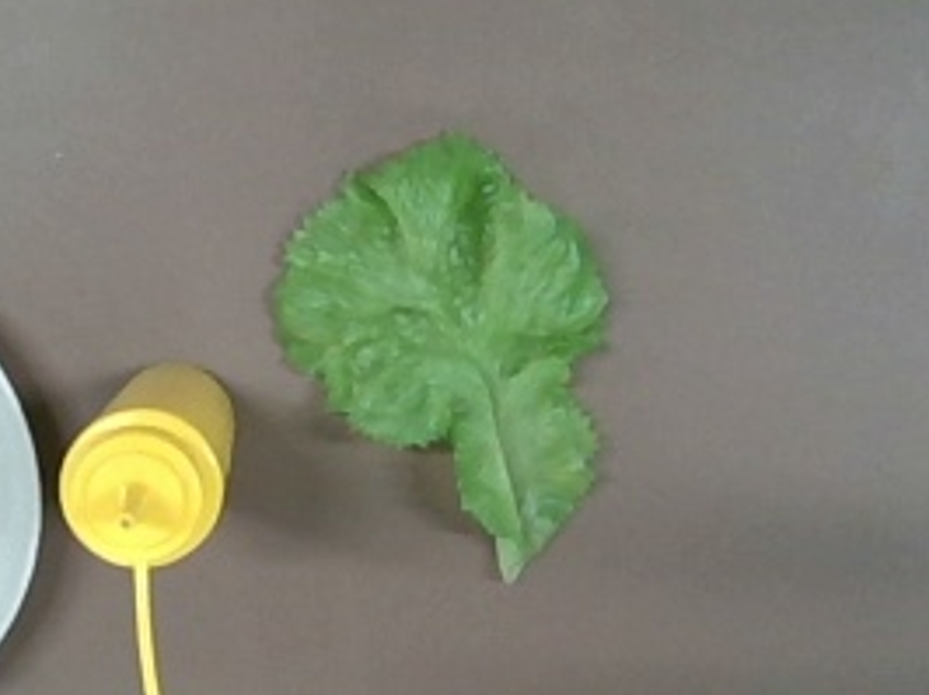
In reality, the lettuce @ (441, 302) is 14.0 centimetres wide.
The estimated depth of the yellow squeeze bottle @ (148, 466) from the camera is 38.2 centimetres.
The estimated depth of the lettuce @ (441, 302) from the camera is 51.2 centimetres.
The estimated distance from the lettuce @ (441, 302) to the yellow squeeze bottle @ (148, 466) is 17.0 centimetres.
